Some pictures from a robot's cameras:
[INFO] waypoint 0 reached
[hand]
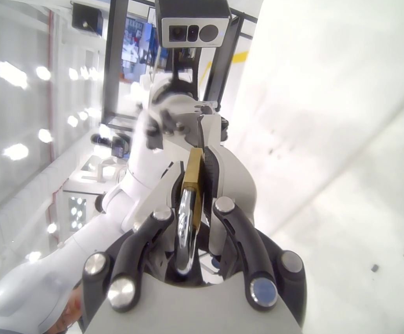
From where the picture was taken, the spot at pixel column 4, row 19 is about 245.5 centimeters away.
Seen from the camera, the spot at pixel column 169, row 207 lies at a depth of 8.6 centimeters.
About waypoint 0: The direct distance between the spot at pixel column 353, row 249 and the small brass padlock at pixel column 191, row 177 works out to 19.5 centimeters.
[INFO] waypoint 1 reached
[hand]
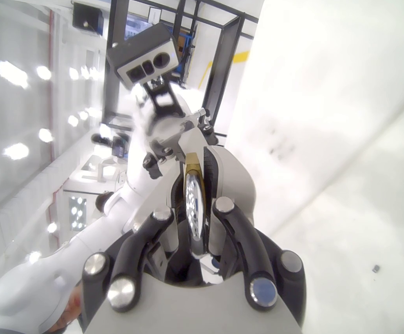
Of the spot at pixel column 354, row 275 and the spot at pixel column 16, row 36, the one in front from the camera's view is the spot at pixel column 354, row 275.
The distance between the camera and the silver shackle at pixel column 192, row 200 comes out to 9.7 centimeters.
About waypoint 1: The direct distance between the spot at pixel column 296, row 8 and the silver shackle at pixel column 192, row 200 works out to 39.2 centimeters.
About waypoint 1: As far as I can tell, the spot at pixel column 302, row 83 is 28.0 centimeters from the camera.
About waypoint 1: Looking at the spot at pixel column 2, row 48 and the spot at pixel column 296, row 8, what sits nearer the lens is the spot at pixel column 296, row 8.
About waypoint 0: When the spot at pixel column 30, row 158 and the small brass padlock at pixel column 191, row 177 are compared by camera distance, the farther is the spot at pixel column 30, row 158.
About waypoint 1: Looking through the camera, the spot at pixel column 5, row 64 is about 269.4 centimeters away.
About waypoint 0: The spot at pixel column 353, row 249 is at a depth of 18.5 centimeters.
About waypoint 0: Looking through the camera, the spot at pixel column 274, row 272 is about 7.1 centimeters away.
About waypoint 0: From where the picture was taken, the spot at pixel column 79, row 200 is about 478.4 centimeters away.
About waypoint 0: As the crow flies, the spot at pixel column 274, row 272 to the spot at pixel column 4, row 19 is 451.2 centimeters.
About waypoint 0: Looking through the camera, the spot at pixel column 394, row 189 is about 16.0 centimeters away.
